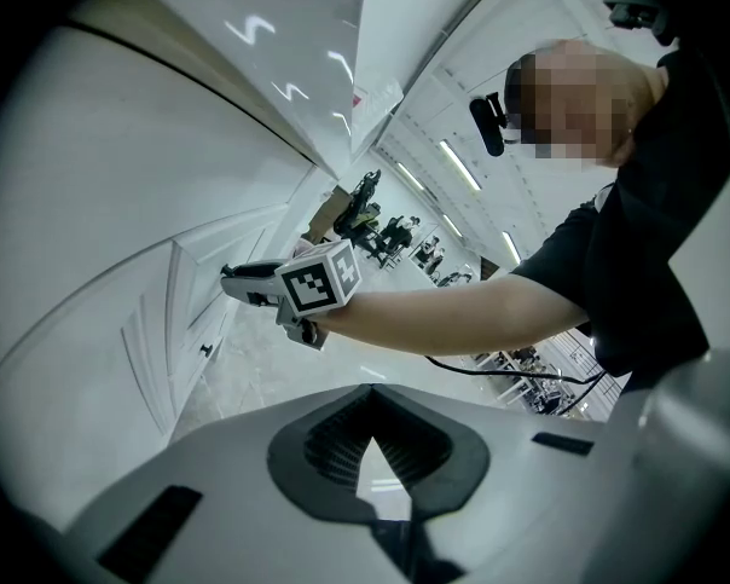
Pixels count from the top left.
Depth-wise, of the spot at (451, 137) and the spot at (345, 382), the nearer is the spot at (345, 382).
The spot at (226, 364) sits 0.6 m from the camera.
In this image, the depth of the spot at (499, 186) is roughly 2.8 m.
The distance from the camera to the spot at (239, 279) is 0.2 m.
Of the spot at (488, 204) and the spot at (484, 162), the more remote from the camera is the spot at (488, 204).
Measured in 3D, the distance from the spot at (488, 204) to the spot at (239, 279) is 5.2 m.
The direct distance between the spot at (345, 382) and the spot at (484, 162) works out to 4.1 m.
